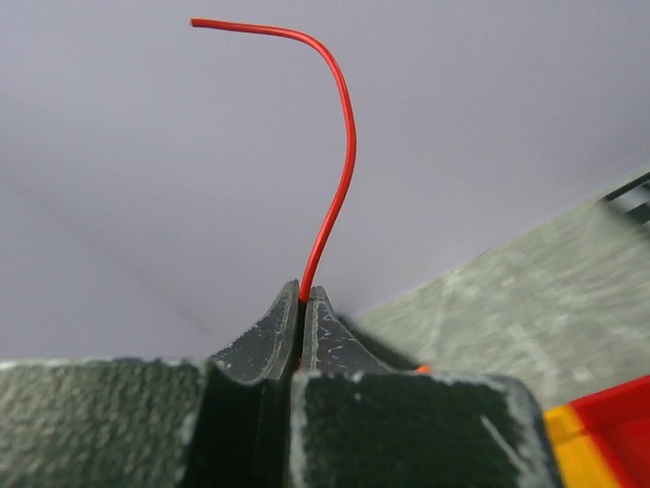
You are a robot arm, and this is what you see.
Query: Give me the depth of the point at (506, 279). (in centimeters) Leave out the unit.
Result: 71.2
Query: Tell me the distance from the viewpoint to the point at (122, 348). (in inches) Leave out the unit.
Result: 22.8
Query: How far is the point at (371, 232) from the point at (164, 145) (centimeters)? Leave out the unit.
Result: 36.6
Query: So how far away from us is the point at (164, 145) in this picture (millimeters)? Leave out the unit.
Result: 566
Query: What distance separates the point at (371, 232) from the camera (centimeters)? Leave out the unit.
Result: 71.2
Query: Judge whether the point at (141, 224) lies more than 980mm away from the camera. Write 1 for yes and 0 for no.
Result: 0
